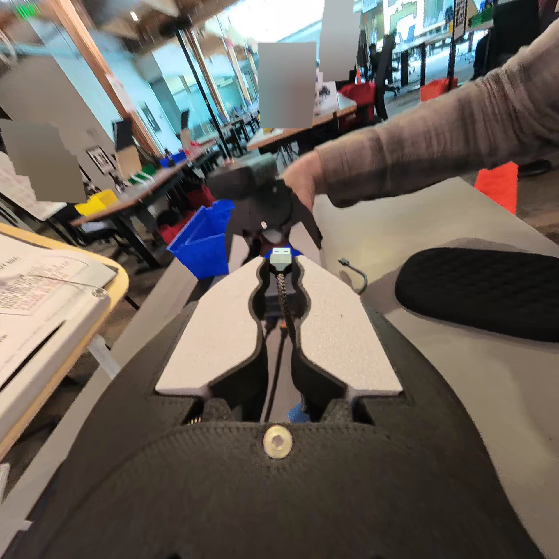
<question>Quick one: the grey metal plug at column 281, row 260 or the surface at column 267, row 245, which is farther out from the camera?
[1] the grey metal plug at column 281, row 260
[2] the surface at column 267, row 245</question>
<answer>2</answer>
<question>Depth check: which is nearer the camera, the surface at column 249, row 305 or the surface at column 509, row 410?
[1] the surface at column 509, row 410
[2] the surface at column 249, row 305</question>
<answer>2</answer>
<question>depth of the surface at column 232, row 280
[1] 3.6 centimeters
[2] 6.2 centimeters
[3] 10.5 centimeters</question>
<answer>3</answer>
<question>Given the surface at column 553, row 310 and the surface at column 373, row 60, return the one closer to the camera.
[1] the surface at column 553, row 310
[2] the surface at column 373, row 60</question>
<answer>1</answer>
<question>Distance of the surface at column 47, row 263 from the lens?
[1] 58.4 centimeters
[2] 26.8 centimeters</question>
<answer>2</answer>
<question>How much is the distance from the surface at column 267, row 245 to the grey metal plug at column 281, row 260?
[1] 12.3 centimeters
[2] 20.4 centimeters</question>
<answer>2</answer>
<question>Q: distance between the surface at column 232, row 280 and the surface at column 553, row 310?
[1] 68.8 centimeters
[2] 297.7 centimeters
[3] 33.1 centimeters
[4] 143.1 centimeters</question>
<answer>3</answer>
